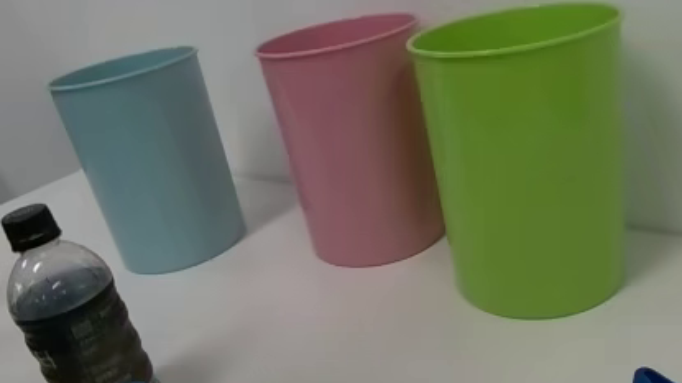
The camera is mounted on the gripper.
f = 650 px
Give the true size of the light blue bin along its longest axis. I need it in millimetres. Roughly is fine.

260

Looking at this photo, what's the depth of the light blue bin (millimetres)? Roughly is fine.

666

Would a 200 mm slot accommodate the light blue bin widthwise? Reply YES or NO.

YES

